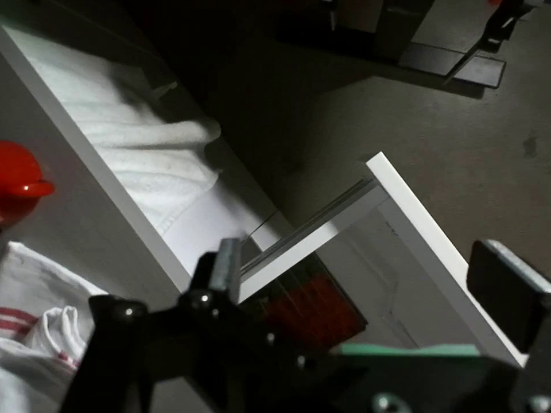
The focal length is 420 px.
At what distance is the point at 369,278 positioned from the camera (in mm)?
536

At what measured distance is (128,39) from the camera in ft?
3.372

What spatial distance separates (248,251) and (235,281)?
2.082 feet

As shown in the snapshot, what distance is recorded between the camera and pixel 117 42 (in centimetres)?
92.4

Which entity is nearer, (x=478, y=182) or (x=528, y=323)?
(x=528, y=323)

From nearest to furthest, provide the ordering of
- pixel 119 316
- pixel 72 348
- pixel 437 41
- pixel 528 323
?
pixel 119 316, pixel 528 323, pixel 72 348, pixel 437 41

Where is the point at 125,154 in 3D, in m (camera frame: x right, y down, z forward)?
(-0.197, -0.068, 0.552)

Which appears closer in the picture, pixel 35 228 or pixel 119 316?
pixel 119 316

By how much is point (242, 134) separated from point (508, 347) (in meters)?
1.027

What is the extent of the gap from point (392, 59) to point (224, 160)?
0.547 metres

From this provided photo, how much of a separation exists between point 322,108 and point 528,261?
0.741 meters

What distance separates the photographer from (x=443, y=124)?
1.208m

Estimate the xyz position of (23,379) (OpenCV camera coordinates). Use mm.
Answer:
(-222, 153, 370)

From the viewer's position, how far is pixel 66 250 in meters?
0.407

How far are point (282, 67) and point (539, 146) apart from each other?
0.755 meters

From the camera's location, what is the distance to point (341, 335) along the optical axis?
0.546 m

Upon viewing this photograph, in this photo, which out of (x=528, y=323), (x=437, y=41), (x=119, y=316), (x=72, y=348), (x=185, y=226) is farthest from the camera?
(x=437, y=41)

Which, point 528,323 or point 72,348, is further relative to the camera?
point 72,348

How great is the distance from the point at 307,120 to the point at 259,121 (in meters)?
0.147

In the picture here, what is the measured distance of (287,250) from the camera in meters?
0.445

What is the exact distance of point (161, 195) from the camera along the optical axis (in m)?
0.552

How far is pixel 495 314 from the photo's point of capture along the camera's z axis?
14.5 cm

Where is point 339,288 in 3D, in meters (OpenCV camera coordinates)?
(0.082, 0.106, 0.542)
